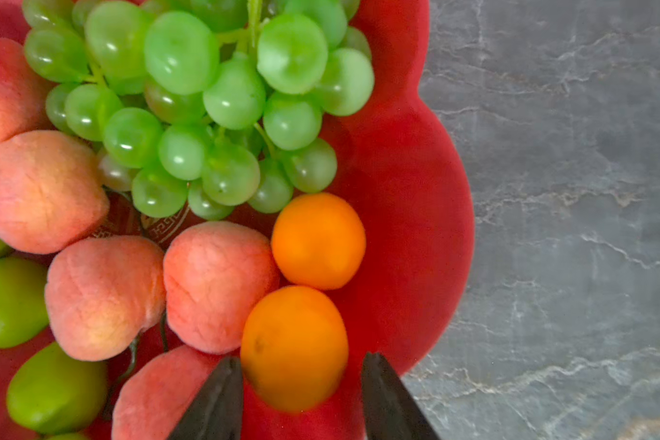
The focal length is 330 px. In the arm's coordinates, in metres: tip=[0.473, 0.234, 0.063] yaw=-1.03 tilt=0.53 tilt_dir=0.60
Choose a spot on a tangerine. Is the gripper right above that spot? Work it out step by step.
Tangerine: at (294, 329)
Going straight down, the gripper lands at: (303, 373)
Gap right in the image ~ -0.003 m
Gap up in the image ~ 0.013 m
Image right, in the arm's axes = (cos(yaw), sin(yaw)) = (cos(-1.03), sin(-1.03)) = (0.515, -0.857)
Image up, in the arm's axes = (-sin(yaw), cos(yaw)) = (0.857, 0.515)
Move = gap right * image right + gap up * image up = -0.003 * (0.515, -0.857) + 0.013 * (0.857, 0.515) = (0.010, 0.009) m
Target = tip + move = (0.473, 0.234) + (0.010, 0.009) = (0.483, 0.243) m
Distance to move = sqrt(0.010**2 + 0.009**2) = 0.013 m
Lined up (within 0.02 m)? 0.013 < 0.02, so yes
